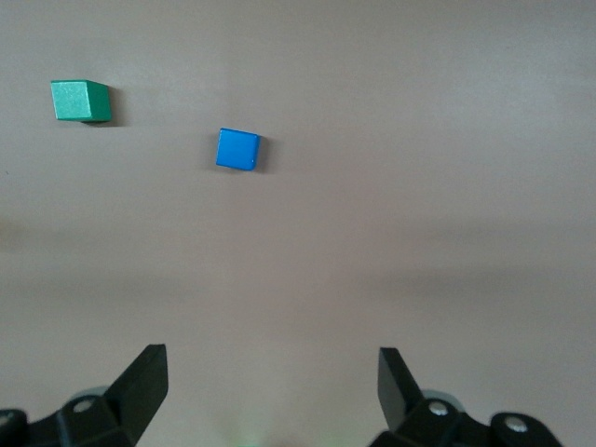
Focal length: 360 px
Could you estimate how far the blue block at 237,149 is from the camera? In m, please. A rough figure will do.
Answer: about 0.48 m
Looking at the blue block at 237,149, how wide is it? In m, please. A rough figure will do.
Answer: about 0.06 m
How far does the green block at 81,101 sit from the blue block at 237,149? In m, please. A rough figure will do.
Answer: about 0.21 m
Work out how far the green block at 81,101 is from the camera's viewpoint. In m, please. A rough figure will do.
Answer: about 0.46 m
